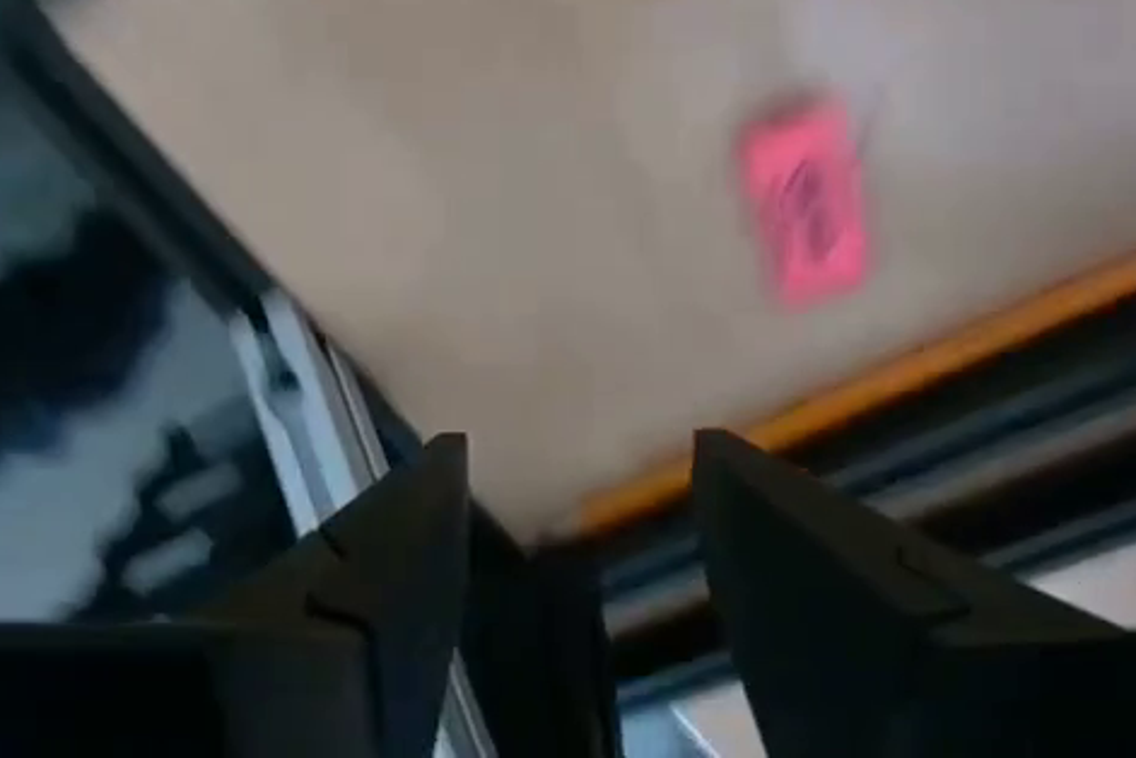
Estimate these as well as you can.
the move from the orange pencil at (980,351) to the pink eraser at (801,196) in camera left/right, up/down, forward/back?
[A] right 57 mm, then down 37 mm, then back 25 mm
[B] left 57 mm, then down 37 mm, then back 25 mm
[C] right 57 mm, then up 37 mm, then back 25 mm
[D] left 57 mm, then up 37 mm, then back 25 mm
[D] left 57 mm, then up 37 mm, then back 25 mm
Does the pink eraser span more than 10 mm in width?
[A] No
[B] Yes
[B] Yes
